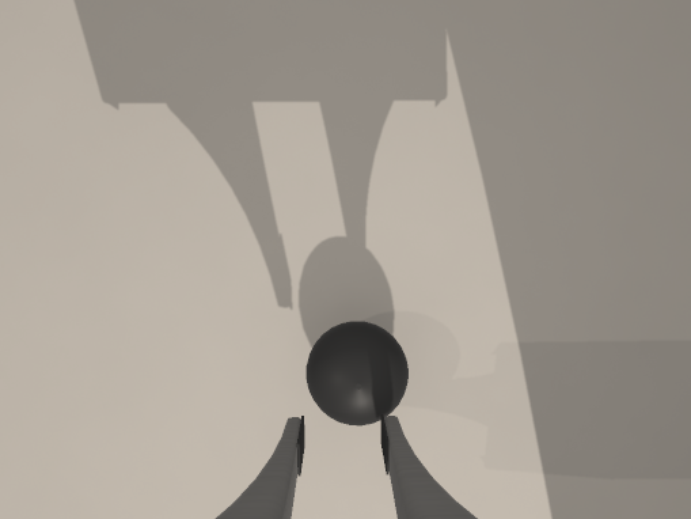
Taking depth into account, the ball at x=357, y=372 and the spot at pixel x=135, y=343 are 9.6 centimetres apart.
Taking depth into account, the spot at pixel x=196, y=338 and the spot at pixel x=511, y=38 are 17.0 centimetres apart.
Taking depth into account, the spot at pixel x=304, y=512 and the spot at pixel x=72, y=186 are 16.0 centimetres apart.
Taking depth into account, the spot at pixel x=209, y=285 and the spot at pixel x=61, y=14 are 11.9 centimetres apart.
